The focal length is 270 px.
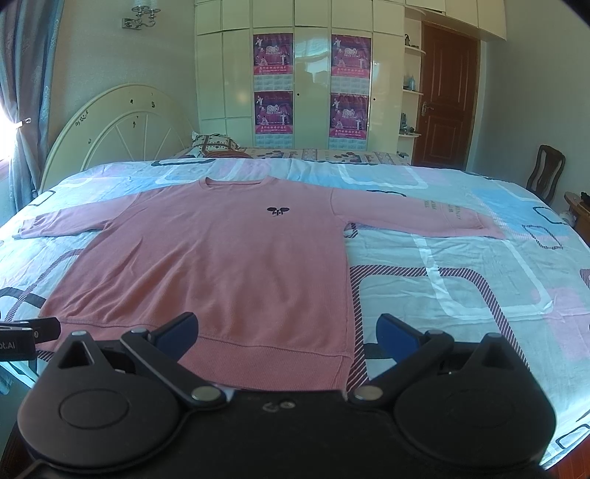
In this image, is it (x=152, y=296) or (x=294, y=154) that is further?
(x=294, y=154)

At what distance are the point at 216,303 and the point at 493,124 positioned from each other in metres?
3.634

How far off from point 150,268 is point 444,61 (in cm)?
362.9

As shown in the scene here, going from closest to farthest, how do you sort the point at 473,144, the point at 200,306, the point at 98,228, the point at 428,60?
the point at 200,306 → the point at 98,228 → the point at 428,60 → the point at 473,144

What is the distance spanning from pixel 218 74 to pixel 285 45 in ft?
2.347

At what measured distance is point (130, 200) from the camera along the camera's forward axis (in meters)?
0.624

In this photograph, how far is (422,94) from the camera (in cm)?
249.6

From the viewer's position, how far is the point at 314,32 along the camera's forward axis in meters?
1.985

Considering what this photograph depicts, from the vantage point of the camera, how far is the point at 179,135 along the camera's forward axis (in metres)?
2.108

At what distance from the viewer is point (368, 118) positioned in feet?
8.082

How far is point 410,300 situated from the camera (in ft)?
1.146

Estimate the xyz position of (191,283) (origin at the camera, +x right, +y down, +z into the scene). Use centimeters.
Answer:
(-13.8, 4.5, 36.5)

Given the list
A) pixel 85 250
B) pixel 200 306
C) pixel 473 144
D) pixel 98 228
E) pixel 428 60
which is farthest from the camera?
pixel 473 144

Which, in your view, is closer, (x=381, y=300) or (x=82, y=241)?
(x=381, y=300)

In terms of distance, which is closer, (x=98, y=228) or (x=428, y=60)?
(x=98, y=228)

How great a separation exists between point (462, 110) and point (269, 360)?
12.258 ft

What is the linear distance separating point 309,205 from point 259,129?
7.703 ft

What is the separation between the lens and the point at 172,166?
860 mm

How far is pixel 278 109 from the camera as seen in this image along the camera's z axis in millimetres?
2478

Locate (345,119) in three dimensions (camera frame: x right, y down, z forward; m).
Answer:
(0.554, -1.319, 2.489)

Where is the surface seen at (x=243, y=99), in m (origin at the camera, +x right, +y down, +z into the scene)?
(-0.469, -1.515, 2.419)

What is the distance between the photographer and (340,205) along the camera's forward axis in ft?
1.884

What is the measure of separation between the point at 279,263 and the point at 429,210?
382mm
